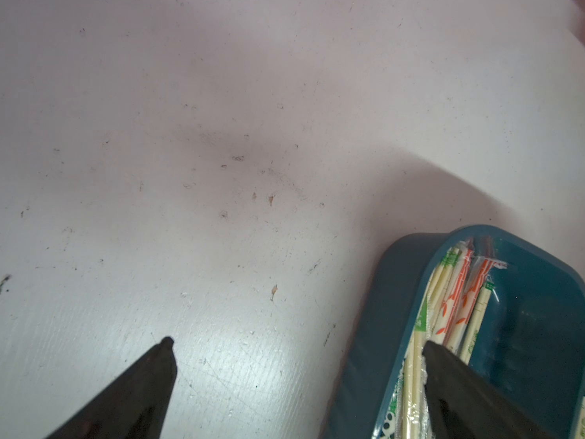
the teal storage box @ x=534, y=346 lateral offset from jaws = Right: 7.9 inches.
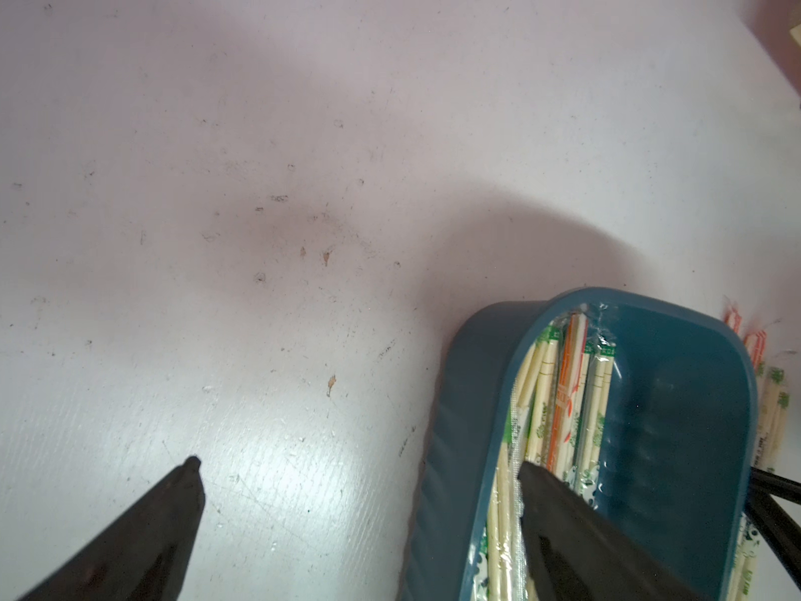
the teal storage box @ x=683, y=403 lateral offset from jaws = Right: 8.1 inches.
